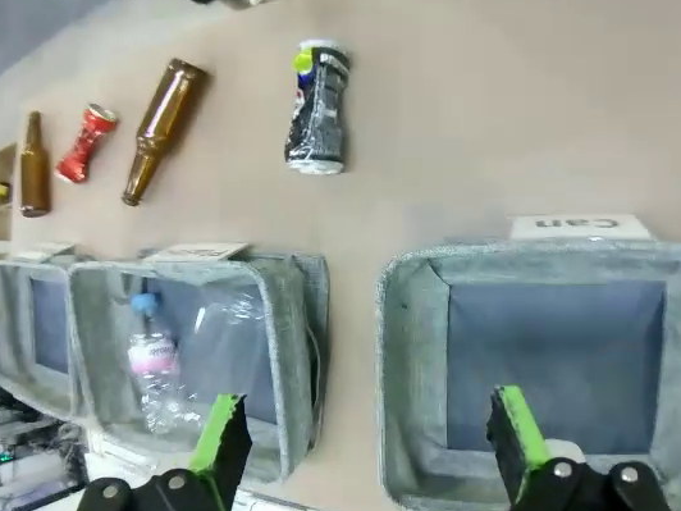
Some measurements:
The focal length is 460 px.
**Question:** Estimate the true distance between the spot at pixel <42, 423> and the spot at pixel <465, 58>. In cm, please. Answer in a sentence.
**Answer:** Measured point to point, the spot at pixel <42, 423> and the spot at pixel <465, 58> are 243.7cm apart.

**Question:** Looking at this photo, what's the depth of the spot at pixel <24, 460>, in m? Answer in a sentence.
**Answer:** Relative to the camera, the spot at pixel <24, 460> sits at a depth of 1.801m.

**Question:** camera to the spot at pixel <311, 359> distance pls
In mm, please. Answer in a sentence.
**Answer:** The spot at pixel <311, 359> has a depth from the camera of 448mm.

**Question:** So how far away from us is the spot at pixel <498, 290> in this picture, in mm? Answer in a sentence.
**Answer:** The spot at pixel <498, 290> lies at roughly 393mm from the camera.

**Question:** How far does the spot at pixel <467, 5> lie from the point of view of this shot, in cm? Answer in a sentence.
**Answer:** The distance between the lens and the spot at pixel <467, 5> is 41.1cm.

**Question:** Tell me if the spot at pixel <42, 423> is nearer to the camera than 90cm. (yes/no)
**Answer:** no

